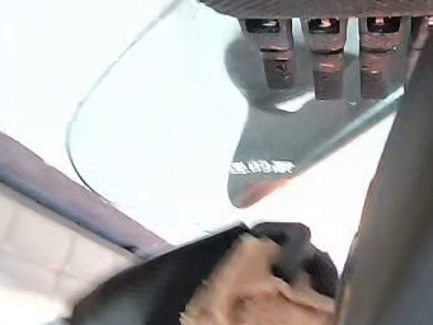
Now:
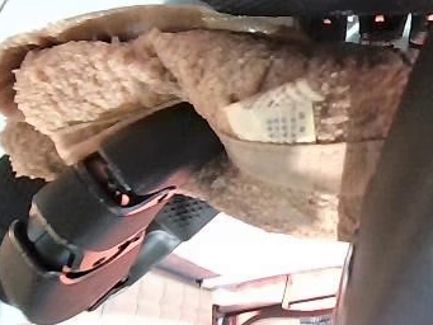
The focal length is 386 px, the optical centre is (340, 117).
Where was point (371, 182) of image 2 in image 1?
on the gripper
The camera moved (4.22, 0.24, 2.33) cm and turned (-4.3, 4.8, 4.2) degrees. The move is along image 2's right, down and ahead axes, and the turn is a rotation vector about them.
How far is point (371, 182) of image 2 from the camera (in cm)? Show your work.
Match in image 1: it moves with the camera, so can't triangulate
Estimated depth ≈ 8.5 cm
